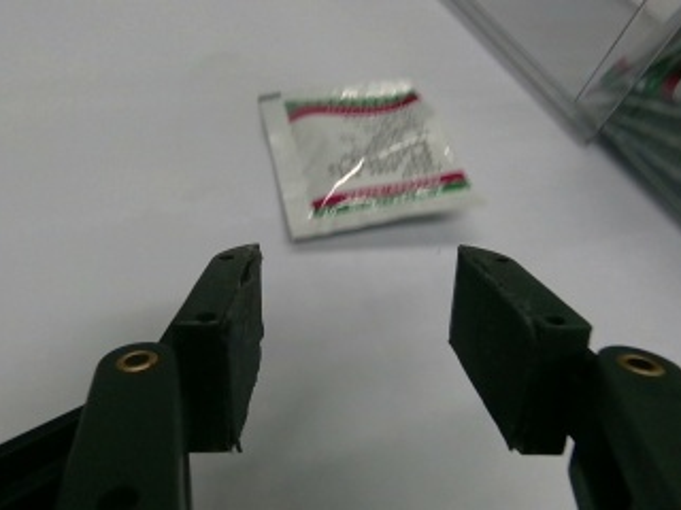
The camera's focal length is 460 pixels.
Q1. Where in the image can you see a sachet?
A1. (364, 158)

